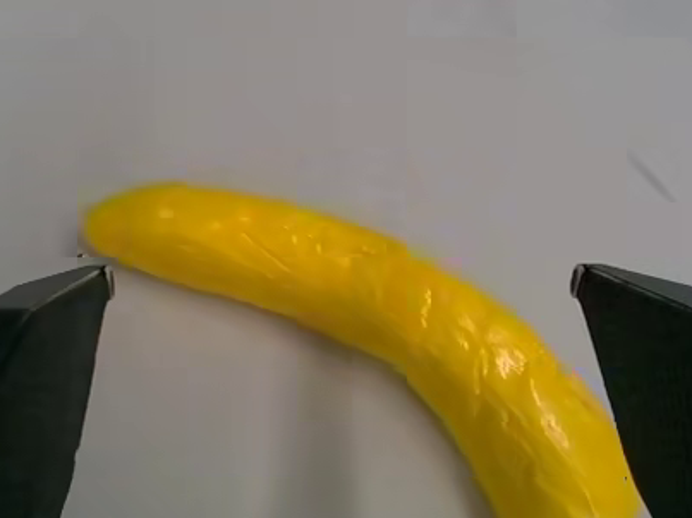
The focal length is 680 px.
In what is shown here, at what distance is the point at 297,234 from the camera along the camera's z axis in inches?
6.73

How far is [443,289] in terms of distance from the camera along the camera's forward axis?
0.17 m

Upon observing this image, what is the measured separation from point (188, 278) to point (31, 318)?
0.330 feet

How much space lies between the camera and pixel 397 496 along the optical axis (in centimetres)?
17.2

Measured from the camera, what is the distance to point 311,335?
0.19 meters

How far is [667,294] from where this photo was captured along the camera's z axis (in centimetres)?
8.5

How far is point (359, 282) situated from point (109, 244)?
6.5 cm

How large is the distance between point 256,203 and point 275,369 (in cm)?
4.5

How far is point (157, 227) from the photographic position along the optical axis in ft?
0.55

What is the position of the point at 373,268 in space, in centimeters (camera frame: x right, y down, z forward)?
(0.7, 0.2, 17.1)

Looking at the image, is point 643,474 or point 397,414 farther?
point 397,414

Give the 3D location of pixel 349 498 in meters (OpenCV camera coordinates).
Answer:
(0.001, 0.058, 0.168)

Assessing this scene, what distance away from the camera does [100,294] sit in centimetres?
9.6

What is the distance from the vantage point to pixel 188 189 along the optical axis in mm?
174

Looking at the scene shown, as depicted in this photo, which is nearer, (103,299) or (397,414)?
(103,299)

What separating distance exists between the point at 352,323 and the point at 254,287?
0.03 metres

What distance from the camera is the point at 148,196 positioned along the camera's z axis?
171 mm

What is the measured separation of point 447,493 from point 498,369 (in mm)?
38

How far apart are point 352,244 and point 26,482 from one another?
0.372ft

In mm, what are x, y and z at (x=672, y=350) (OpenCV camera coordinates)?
(37, 11, 82)

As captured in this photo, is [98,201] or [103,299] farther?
[98,201]
